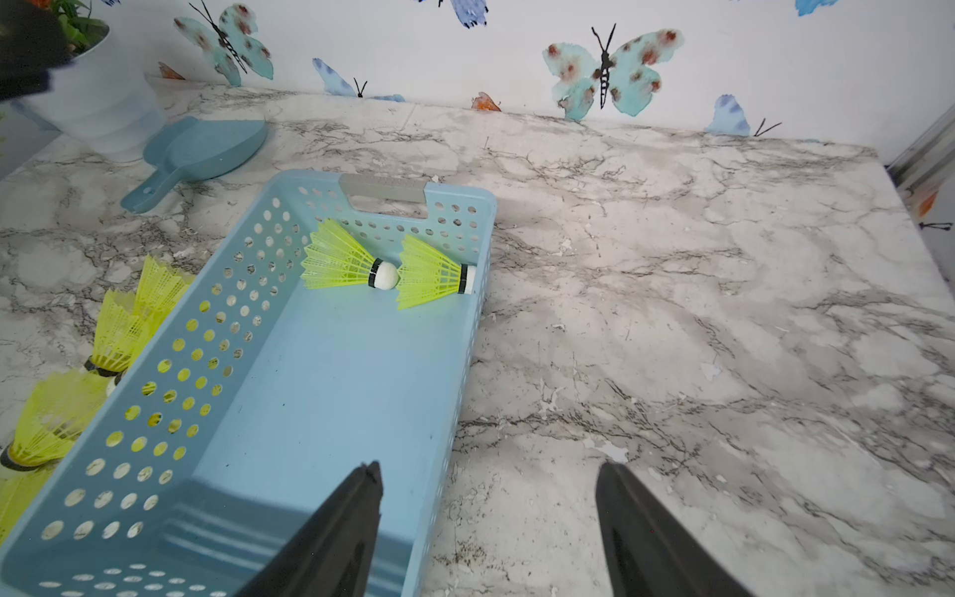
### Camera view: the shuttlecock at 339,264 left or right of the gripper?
left

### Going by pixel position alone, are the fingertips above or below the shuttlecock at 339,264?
below

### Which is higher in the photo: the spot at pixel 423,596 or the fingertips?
the fingertips

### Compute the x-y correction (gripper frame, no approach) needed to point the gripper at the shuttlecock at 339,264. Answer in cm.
12.9 centimeters left, 2.2 centimeters down

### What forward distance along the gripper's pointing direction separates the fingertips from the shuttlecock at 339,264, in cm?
about 21.8 centimeters

